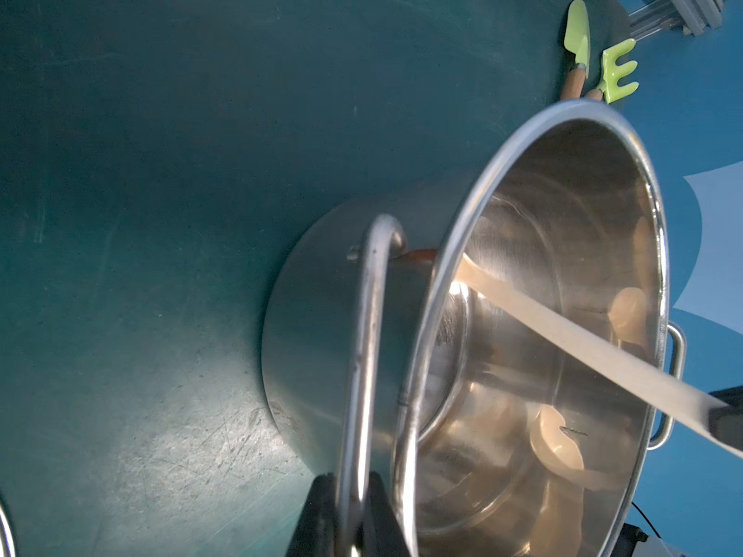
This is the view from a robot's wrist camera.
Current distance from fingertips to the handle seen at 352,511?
2.2 centimetres
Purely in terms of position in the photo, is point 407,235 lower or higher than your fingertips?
higher
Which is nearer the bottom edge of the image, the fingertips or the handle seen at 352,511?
the handle seen at 352,511
